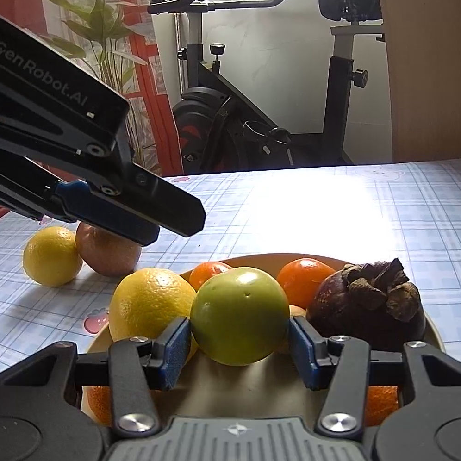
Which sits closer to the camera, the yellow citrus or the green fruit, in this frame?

The green fruit.

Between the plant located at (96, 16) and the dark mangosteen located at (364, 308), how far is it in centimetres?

116.4 cm.

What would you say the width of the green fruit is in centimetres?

3.9 cm.

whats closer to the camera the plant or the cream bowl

The cream bowl.

